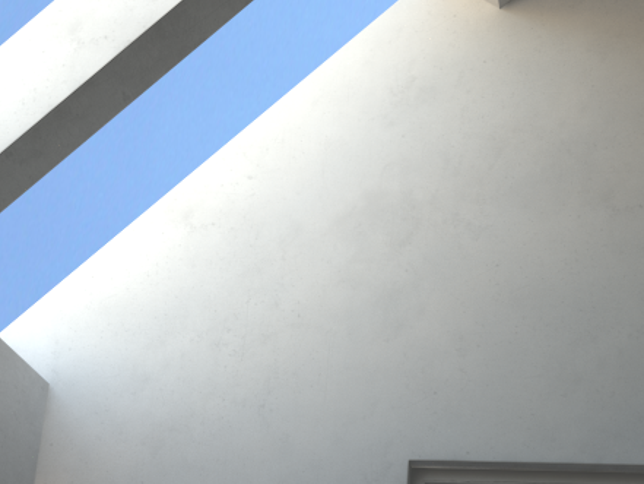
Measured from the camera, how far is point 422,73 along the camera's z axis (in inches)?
169

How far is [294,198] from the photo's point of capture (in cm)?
419

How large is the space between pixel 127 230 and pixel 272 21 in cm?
817

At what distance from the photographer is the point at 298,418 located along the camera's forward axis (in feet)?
12.6

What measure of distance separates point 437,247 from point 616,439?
0.80 meters

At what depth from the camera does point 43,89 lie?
3307 millimetres

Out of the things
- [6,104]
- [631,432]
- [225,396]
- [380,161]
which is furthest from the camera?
[380,161]

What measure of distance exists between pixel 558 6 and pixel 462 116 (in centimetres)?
47

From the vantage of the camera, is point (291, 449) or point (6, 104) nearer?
point (6, 104)

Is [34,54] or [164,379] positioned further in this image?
[164,379]

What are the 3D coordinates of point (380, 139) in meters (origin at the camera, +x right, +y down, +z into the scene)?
(0.19, -0.32, 4.22)

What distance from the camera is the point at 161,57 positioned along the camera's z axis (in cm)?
342

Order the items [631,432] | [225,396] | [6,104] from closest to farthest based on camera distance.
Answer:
[6,104] → [631,432] → [225,396]

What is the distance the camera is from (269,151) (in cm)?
429

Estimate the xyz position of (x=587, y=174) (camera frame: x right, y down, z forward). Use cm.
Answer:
(79, -19, 401)

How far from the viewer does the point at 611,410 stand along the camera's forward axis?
12.0 ft

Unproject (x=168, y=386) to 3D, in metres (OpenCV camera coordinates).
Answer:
(-0.48, 0.45, 3.97)

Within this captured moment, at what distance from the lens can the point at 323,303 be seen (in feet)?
13.1

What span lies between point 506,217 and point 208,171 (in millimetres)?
982

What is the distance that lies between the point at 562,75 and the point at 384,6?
27.0 ft

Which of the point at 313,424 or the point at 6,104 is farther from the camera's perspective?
the point at 313,424

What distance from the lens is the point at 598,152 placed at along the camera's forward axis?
13.3 ft

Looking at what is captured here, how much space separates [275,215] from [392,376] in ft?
2.25
